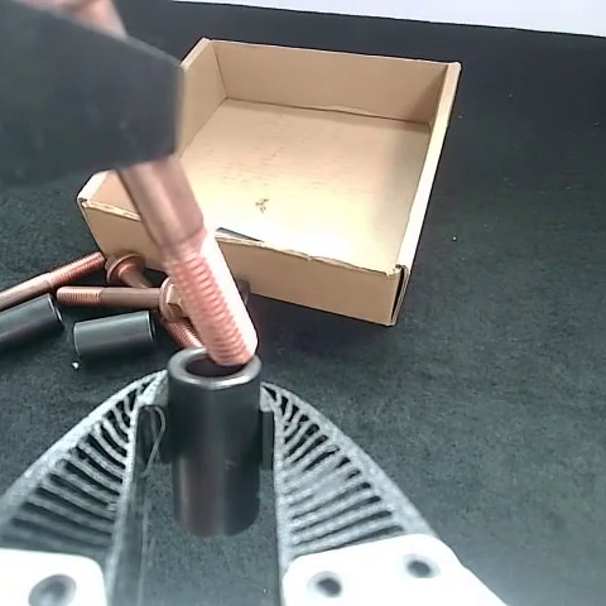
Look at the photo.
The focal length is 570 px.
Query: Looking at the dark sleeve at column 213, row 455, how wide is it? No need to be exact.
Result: Edge to edge, the dark sleeve at column 213, row 455 spans 2 centimeters.
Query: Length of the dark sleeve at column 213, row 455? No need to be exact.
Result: Measured end to end, the dark sleeve at column 213, row 455 is approximately 4 centimeters.
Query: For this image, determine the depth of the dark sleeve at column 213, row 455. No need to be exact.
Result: From the viewpoint of this photo, the dark sleeve at column 213, row 455 is 12 centimeters away.
